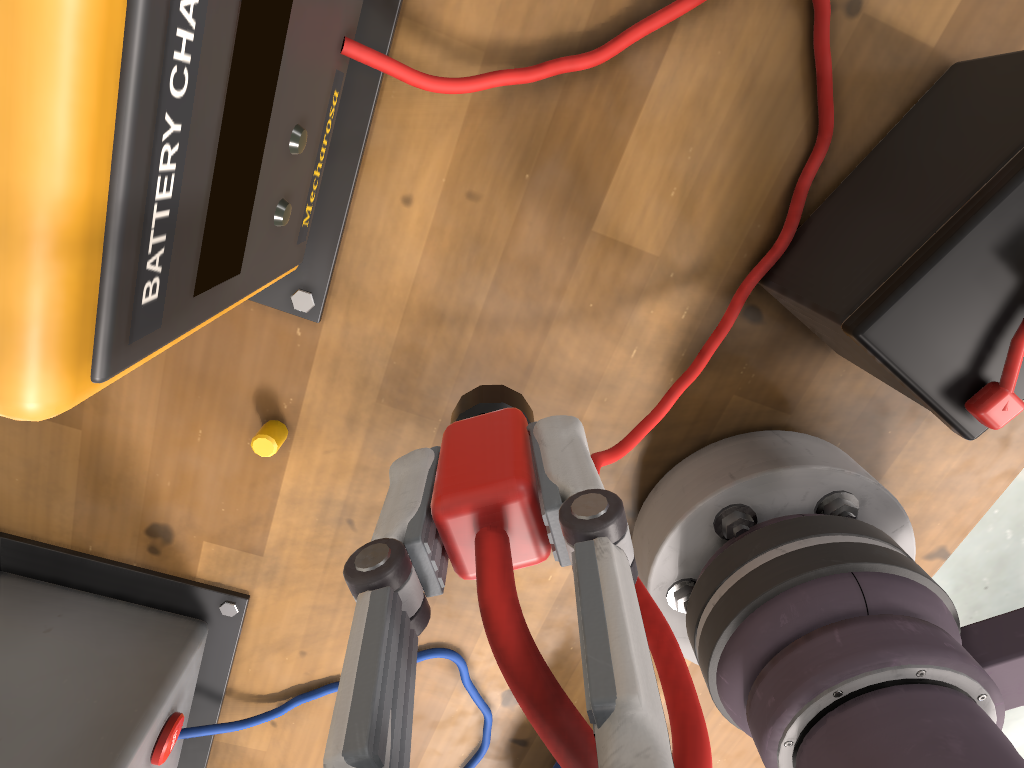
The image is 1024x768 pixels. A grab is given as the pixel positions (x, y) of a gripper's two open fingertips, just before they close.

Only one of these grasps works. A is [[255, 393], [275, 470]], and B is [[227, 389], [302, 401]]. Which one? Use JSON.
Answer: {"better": "A", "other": "misses"}

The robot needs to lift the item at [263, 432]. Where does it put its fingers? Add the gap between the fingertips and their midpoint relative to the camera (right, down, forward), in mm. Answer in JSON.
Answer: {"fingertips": [[246, 414], [300, 449]], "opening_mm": 38, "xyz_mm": [-149, 30, 353]}

